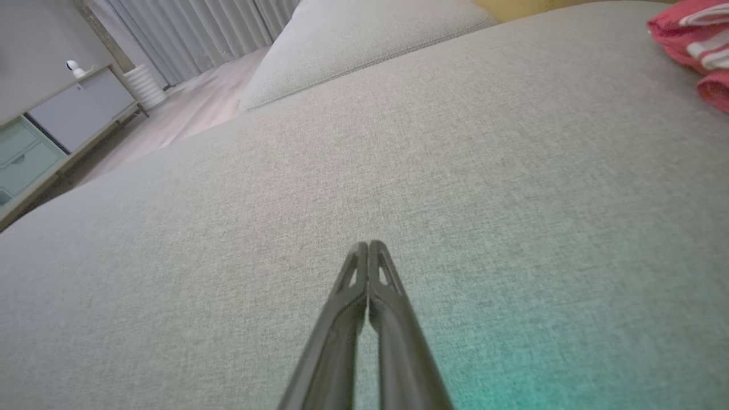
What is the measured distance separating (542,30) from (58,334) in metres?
0.477

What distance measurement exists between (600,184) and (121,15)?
172.55 inches

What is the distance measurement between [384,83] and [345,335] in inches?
10.60

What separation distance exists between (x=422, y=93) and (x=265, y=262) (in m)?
0.186

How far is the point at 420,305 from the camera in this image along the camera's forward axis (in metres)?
0.122

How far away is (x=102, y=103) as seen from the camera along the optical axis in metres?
2.114

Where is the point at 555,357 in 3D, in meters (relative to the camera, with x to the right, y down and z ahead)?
(0.068, 0.046, 0.099)

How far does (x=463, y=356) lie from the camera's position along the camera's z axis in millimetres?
107

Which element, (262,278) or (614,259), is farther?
(262,278)

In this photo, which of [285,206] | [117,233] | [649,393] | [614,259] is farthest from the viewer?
[117,233]

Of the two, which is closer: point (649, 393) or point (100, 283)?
point (649, 393)

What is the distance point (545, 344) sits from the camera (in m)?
0.102

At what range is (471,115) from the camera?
0.194m

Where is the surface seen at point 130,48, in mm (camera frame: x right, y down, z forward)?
(-2437, -1872, 2800)

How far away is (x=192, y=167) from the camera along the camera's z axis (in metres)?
0.277

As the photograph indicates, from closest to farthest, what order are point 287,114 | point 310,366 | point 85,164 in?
point 310,366 < point 287,114 < point 85,164

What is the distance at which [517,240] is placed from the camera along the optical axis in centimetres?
12.7

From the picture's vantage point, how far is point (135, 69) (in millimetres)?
2542

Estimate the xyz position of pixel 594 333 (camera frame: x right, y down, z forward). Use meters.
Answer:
(0.083, 0.038, 0.099)

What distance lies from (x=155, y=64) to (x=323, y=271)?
4307 millimetres

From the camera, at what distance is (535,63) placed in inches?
8.68

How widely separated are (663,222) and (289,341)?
170mm

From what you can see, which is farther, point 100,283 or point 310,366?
point 100,283
